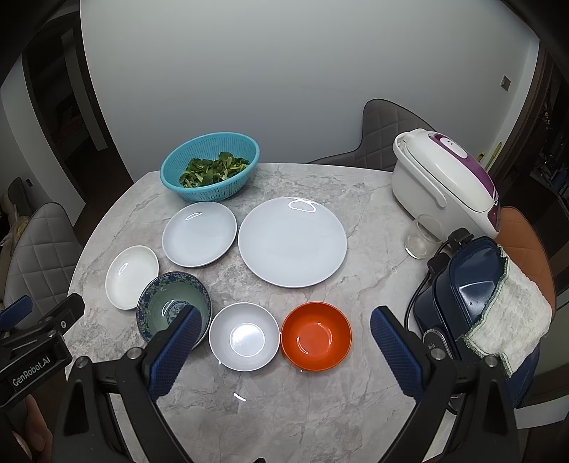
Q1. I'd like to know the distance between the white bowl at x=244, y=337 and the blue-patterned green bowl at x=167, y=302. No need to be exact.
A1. My estimate is 164 mm.

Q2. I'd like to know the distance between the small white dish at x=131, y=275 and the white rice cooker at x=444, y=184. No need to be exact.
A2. My estimate is 699 mm.

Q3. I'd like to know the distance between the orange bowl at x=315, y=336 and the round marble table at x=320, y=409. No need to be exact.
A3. My estimate is 134 mm.

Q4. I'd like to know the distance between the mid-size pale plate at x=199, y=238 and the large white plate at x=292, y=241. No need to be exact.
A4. My estimate is 208 mm.

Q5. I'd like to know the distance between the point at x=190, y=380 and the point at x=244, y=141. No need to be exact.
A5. My estimate is 580 mm.

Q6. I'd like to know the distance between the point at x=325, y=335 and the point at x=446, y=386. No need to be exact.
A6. My estimate is 321 mm.

